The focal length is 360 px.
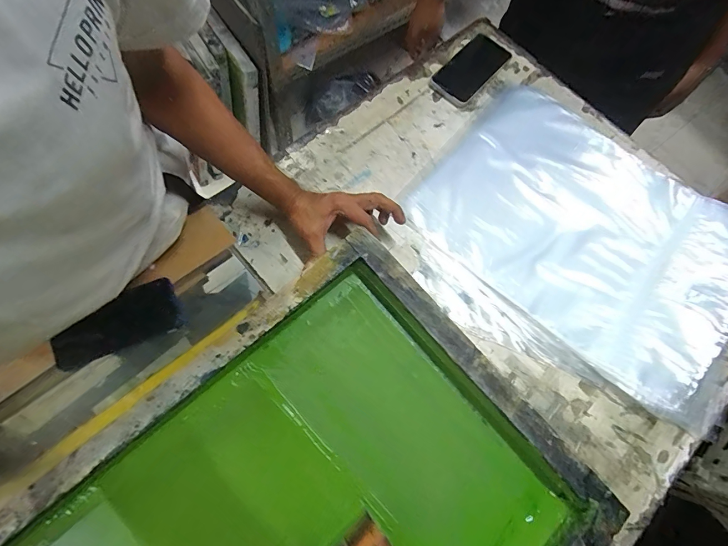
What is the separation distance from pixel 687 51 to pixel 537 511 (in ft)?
2.735

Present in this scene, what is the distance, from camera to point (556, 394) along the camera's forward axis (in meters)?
0.496

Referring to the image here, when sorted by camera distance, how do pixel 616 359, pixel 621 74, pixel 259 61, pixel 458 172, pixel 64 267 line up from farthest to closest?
pixel 259 61 > pixel 621 74 > pixel 458 172 > pixel 616 359 > pixel 64 267

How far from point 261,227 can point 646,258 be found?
0.587 metres

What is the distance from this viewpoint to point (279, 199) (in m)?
0.493

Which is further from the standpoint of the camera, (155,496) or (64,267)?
(155,496)

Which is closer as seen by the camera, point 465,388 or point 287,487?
point 287,487

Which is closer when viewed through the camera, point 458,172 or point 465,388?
point 465,388

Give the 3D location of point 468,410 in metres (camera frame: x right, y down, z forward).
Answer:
(0.136, 0.179, 0.472)

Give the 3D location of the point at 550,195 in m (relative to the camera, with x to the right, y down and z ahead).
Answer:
(0.298, -0.124, 0.581)

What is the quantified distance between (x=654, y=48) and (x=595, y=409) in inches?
26.83

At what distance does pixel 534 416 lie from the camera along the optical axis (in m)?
0.439

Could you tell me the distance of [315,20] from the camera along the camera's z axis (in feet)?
3.567

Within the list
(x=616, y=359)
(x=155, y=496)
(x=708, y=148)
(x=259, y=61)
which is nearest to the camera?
(x=155, y=496)

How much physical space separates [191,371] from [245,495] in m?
0.159

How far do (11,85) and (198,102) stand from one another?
26.4 cm

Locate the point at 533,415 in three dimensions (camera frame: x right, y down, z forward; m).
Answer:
(0.205, 0.172, 0.439)

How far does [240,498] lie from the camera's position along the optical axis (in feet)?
1.391

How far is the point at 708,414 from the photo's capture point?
494 mm

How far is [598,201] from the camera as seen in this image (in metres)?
0.581

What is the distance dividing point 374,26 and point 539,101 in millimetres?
832

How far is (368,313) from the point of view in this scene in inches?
19.51

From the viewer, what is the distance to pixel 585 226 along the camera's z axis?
56.5cm
